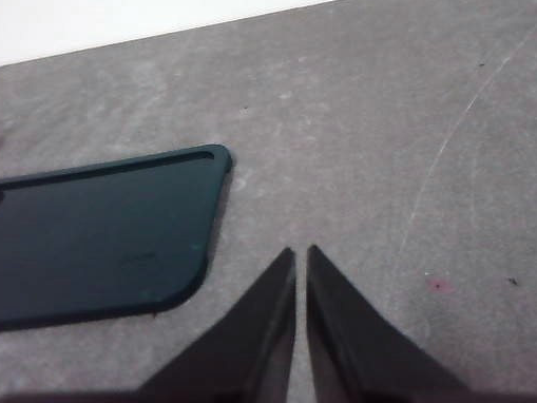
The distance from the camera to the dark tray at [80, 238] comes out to 33.9 centimeters.
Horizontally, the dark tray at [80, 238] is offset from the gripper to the left.
